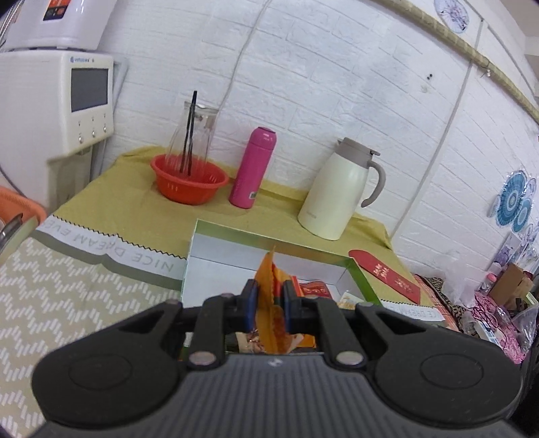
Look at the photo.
The longest visible dimension of the pink flask is 0.202 m.
The pink flask has a width of 0.061 m.
The camera's distance to the cream jug comes out to 0.617 m.
Comparing the green-rimmed box and the pink flask, the smaller distance from the camera belongs to the green-rimmed box.
